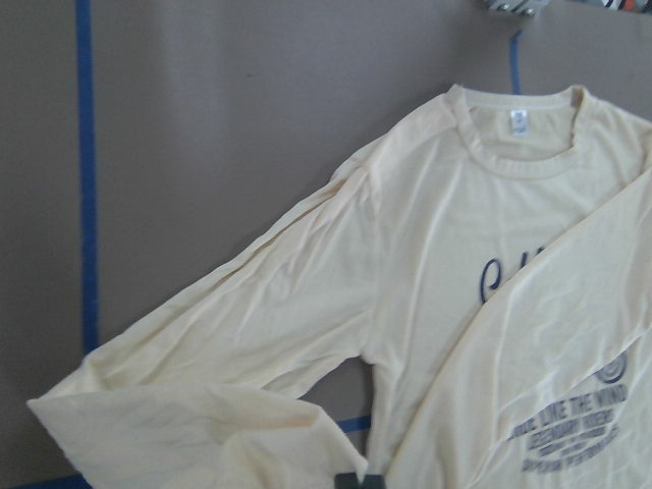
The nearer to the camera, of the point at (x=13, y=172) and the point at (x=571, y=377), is the point at (x=13, y=172).
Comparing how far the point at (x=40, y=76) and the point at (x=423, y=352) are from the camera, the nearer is the point at (x=40, y=76).
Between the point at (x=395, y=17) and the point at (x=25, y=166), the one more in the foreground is the point at (x=25, y=166).
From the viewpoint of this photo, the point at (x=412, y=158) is 16.4 in away.
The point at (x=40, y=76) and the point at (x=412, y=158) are 11.4 in apart.
